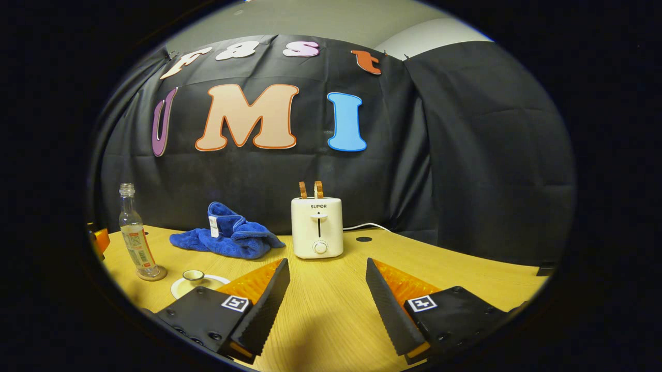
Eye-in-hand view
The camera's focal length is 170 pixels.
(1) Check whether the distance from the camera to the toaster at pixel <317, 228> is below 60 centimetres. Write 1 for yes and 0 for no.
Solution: 1
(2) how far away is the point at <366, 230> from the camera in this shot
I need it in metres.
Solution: Around 0.706 metres
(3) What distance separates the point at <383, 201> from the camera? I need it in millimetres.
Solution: Around 697 millimetres
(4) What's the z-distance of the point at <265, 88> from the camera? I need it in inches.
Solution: Around 21.2 inches
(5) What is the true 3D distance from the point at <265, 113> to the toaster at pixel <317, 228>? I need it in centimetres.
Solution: Around 51.7 centimetres
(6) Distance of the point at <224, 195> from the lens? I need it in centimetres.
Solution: Around 53.5 centimetres
